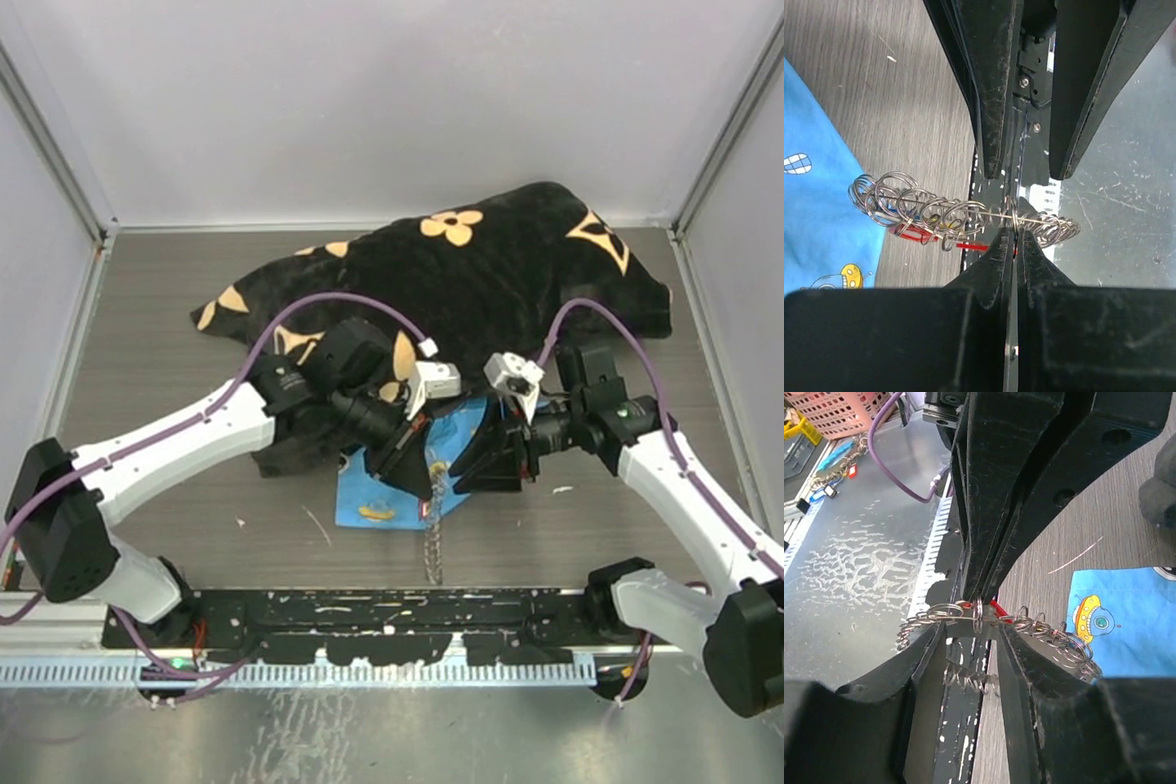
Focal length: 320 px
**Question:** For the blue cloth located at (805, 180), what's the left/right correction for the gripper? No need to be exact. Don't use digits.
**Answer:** left: one hundred sixty-four millimetres

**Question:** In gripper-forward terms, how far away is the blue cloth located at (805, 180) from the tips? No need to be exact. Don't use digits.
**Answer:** eighty-five millimetres

